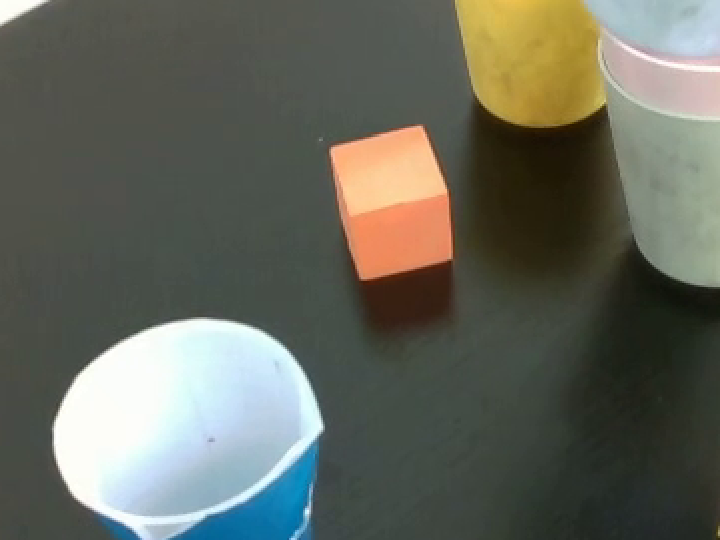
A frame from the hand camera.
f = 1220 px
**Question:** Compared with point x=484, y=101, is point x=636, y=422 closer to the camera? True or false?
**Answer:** True.

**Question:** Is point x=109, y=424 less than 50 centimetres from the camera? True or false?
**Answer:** True.

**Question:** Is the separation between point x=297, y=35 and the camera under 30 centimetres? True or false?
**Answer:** False.

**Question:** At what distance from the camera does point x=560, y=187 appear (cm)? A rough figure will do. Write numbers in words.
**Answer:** Fifty centimetres.

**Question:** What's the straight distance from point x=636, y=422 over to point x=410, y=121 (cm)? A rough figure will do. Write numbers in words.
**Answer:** Eighteen centimetres.

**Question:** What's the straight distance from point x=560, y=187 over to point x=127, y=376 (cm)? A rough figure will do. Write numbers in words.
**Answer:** Twenty-six centimetres.

